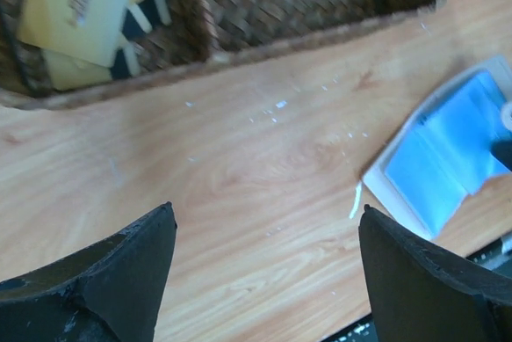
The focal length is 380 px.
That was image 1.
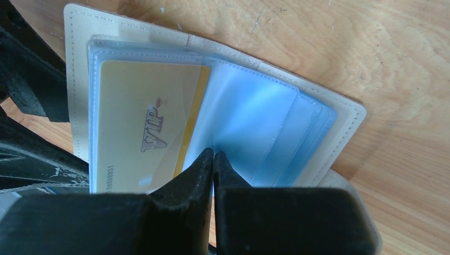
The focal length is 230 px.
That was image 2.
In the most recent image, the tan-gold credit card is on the left.
